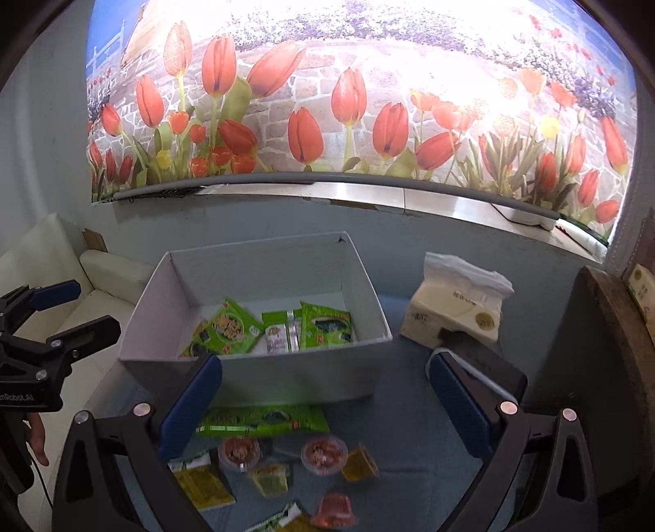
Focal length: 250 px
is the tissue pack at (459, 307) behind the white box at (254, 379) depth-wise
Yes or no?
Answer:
Yes
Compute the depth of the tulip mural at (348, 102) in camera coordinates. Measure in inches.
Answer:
12.8 in
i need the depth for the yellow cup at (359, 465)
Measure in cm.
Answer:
20.1 cm
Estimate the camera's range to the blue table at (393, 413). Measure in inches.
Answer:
10.7 in
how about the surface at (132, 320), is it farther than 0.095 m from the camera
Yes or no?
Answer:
Yes
